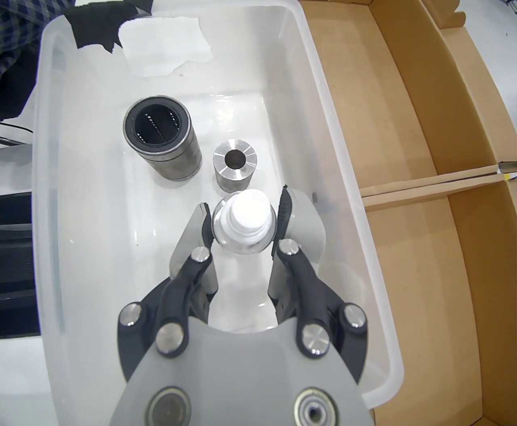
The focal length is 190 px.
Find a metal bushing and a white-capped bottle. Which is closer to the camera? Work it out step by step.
Metal bushing: pixel (158, 130), depth ≈ 17.7 cm
White-capped bottle: pixel (243, 218), depth ≈ 9.4 cm
Depths: 9.4 < 17.7
Closer to the camera: white-capped bottle
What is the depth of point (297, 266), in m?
0.08
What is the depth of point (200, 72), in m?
0.20
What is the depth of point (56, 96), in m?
0.13
